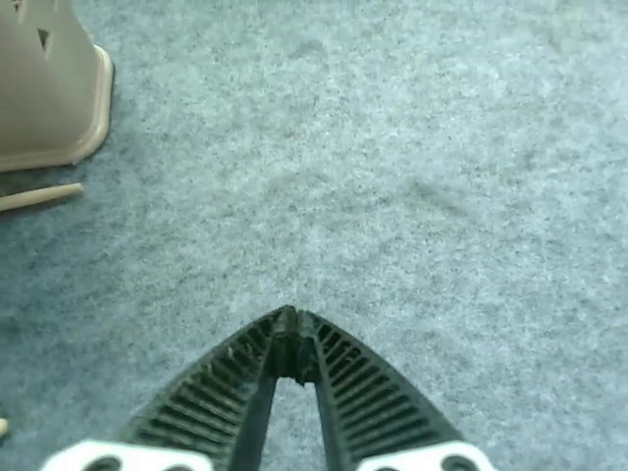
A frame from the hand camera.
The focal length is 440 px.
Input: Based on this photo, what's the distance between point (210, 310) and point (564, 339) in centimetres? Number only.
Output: 12.9
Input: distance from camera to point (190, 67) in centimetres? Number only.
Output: 22.2
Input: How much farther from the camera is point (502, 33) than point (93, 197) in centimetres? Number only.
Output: 4.1
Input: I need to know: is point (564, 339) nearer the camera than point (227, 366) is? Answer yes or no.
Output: No.
